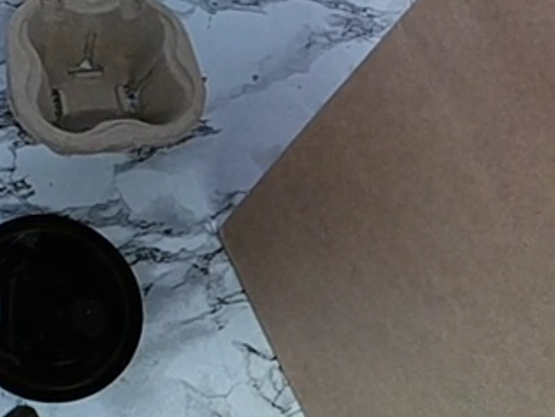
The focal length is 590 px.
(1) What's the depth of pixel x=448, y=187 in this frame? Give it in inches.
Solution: 7.7 inches
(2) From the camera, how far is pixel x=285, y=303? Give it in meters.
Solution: 0.299 meters
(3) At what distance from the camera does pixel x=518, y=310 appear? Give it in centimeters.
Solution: 18.1 centimeters
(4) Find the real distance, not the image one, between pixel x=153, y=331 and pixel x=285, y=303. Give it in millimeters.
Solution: 69 millimeters
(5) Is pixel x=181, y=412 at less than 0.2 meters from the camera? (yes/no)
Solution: no
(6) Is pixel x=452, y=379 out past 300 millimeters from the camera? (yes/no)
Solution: no
